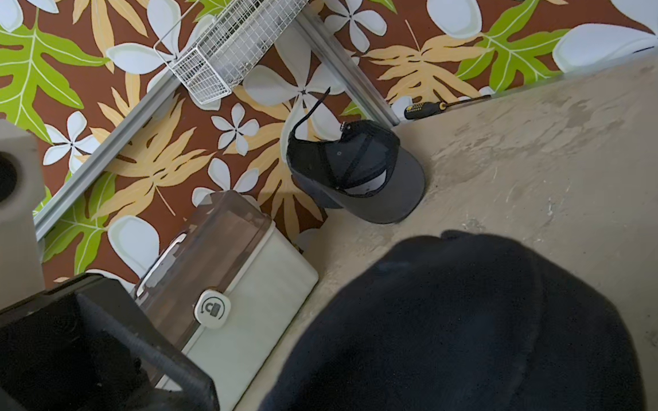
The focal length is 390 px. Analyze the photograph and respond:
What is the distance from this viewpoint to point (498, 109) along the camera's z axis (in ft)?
2.189

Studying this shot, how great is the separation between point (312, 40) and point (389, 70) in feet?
0.570

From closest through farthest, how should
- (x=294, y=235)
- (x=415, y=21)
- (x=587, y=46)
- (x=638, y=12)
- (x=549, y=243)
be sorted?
(x=549, y=243) < (x=638, y=12) < (x=587, y=46) < (x=415, y=21) < (x=294, y=235)

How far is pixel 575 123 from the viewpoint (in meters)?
0.533

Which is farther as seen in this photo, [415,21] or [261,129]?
[261,129]

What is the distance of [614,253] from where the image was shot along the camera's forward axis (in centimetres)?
39.0

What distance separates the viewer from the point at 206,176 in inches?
29.32

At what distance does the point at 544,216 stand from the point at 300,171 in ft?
1.364

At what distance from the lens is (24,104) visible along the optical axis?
567mm

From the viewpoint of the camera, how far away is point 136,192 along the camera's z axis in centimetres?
67.0

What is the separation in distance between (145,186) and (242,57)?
287 millimetres

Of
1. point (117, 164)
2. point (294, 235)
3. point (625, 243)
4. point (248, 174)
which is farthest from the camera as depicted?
point (294, 235)

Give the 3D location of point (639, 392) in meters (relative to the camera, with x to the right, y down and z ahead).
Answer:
(0.076, 0.044, 0.113)

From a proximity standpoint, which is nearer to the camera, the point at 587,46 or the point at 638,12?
the point at 638,12

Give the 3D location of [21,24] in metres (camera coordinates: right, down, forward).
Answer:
(-0.513, -0.285, 0.566)

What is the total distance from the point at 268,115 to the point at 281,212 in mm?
194

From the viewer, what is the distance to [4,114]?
21.68 inches

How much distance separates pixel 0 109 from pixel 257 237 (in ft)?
1.545

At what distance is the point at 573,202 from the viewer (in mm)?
454

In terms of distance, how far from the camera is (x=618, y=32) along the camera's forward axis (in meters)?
0.578

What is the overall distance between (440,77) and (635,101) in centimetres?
33.7

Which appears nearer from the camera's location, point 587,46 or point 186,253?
point 186,253

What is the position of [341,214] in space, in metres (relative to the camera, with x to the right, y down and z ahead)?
(0.018, 0.018, 0.786)
